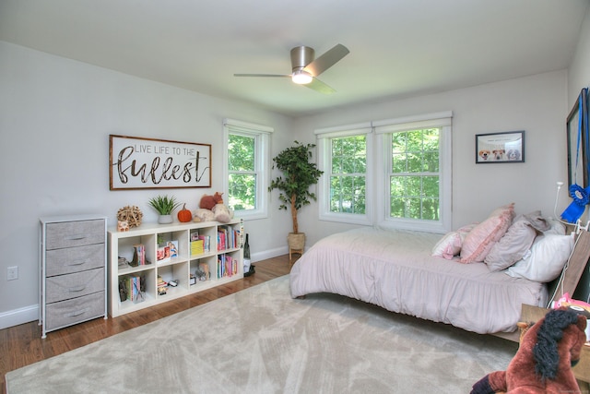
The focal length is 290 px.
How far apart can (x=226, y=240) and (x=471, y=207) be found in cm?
303

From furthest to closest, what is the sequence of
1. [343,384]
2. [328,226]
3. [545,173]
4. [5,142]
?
1. [328,226]
2. [545,173]
3. [5,142]
4. [343,384]

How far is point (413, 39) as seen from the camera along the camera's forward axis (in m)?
2.32

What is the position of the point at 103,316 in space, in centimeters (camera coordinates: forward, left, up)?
(267, 175, -110)

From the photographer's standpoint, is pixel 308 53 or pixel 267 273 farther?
pixel 267 273

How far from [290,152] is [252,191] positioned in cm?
89

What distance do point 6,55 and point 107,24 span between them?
3.56 feet

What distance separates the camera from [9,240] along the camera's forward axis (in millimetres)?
2500

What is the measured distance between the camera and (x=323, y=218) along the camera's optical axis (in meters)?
4.88

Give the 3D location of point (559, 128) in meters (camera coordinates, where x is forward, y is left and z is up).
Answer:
(2.94, -2.67, 0.69)

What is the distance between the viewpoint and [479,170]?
3.42 metres

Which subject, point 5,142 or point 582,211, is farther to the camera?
point 5,142

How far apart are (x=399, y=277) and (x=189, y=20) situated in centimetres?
256

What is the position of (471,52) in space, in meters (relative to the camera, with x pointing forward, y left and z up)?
(2.54, -1.54, 1.26)

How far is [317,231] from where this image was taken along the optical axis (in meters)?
4.96

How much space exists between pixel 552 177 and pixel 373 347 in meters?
2.57

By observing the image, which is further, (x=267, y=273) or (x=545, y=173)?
(x=267, y=273)

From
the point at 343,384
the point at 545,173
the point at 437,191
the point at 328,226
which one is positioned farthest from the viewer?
the point at 328,226

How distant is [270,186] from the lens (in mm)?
4754

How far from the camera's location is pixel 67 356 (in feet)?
6.77

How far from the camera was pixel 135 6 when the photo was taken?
1922 mm

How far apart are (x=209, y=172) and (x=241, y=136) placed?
2.92 feet

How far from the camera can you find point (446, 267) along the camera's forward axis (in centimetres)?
228
